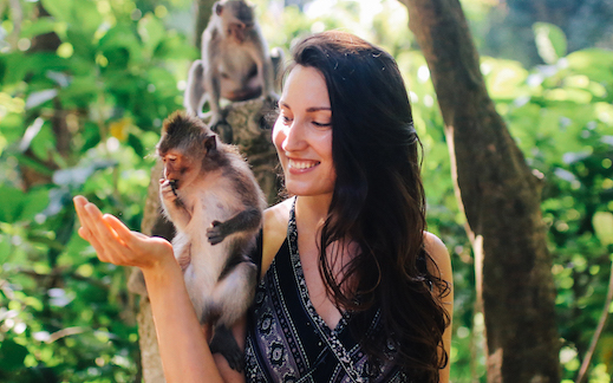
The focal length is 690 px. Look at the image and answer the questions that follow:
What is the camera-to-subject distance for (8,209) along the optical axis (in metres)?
2.62

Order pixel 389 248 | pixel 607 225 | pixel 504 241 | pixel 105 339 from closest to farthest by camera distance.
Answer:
pixel 389 248 < pixel 504 241 < pixel 607 225 < pixel 105 339

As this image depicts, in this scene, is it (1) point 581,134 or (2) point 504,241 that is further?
(1) point 581,134

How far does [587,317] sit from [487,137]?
3.63 ft

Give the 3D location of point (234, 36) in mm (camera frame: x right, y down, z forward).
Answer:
(-300, -648, 2844)

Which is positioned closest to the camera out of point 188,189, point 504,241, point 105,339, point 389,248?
point 389,248

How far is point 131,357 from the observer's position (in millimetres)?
3132

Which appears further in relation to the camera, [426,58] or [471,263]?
[471,263]

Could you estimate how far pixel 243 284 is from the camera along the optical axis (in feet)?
4.52

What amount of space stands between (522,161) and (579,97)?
1.03 metres

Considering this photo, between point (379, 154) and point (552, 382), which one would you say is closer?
point (379, 154)

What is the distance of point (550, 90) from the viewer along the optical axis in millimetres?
2974

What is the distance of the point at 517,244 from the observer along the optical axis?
198 centimetres

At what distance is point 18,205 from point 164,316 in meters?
1.70

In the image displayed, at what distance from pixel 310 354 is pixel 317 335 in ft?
0.12

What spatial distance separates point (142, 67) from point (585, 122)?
189 cm

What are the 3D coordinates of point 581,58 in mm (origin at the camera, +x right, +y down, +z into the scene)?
(1057, -512, 2639)

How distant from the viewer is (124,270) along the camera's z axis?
2997 millimetres

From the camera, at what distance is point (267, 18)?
627 cm

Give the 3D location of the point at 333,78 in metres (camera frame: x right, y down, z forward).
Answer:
(0.05, -0.20, 1.23)

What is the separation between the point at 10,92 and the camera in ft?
11.4

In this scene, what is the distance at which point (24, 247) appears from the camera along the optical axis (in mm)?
3967

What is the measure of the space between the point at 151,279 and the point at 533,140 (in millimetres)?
2175
